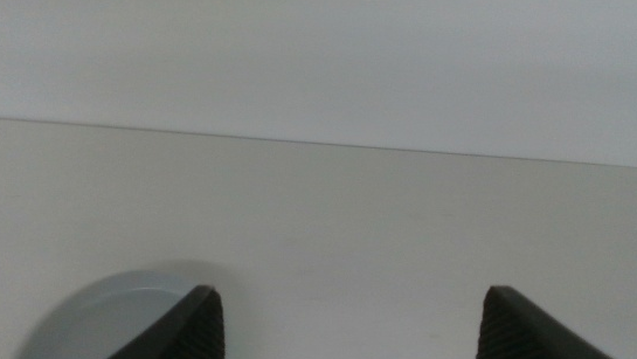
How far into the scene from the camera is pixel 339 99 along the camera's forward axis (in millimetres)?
583

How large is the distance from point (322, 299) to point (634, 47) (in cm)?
36.8

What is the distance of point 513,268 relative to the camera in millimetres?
505

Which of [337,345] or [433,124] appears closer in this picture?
[337,345]

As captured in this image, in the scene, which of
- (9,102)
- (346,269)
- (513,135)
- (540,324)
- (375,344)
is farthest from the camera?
(9,102)

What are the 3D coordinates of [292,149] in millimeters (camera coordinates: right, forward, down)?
(-30, 626, -36)

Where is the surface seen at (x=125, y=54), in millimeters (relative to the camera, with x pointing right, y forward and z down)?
(-210, 581, -136)

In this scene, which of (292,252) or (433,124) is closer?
(292,252)

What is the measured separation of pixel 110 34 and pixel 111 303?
0.912ft

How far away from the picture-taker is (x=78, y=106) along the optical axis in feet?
2.16

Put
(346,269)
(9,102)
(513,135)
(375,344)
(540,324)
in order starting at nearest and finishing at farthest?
(540,324) → (375,344) → (346,269) → (513,135) → (9,102)

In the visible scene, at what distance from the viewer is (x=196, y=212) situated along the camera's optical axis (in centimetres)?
57.1

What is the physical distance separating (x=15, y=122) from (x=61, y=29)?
172 millimetres

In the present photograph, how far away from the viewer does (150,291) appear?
0.51m

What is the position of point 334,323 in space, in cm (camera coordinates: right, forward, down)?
(1.5, 48.6, 13.2)

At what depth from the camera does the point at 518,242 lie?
0.52 metres

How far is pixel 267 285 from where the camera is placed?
0.52 meters

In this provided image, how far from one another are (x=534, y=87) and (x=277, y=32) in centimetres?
26.3

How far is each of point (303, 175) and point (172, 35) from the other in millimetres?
203

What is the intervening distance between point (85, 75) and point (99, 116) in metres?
0.07

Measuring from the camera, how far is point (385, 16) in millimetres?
499

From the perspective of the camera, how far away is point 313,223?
1.830 feet
